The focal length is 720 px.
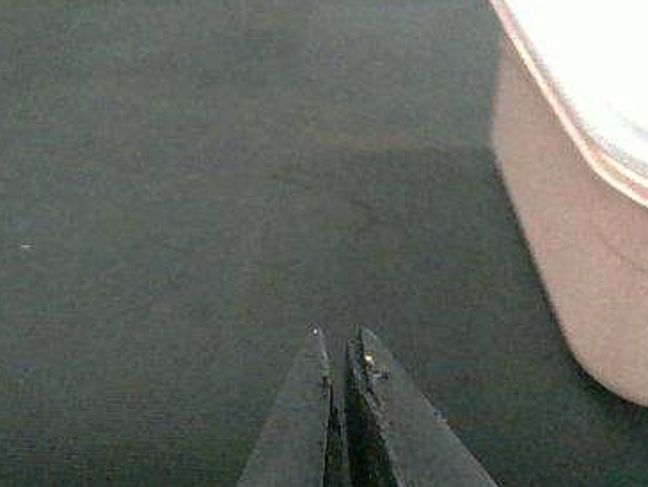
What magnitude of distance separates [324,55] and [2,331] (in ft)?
1.539

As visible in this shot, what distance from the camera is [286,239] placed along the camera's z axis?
49.3 cm

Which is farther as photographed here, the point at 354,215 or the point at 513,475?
the point at 354,215

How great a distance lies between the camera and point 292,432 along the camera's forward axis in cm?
7.9

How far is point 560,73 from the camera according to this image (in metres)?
0.358

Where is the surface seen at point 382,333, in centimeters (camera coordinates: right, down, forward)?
(3.3, 5.2, 42.4)

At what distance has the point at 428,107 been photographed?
662 mm

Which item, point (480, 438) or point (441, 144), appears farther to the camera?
point (441, 144)

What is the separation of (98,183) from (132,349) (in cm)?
18.1

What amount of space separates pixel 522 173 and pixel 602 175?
0.168 metres

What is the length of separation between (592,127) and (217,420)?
0.234 meters

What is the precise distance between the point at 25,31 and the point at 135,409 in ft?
1.914

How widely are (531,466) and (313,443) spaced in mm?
329

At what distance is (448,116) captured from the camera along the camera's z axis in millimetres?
649

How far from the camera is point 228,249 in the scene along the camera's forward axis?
480mm

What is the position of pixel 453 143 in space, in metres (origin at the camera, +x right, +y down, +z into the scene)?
(0.108, -0.085, 0.607)

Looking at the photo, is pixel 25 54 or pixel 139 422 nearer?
pixel 139 422

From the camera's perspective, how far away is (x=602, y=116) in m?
0.317

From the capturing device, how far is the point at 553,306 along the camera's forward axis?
446mm

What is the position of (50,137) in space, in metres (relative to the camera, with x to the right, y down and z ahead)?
(-0.234, -0.091, 0.595)

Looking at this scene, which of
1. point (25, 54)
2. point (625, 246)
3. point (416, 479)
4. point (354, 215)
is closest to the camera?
point (416, 479)

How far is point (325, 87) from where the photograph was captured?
2.276 ft

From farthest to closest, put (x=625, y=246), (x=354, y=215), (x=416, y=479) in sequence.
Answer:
(x=354, y=215) > (x=625, y=246) > (x=416, y=479)
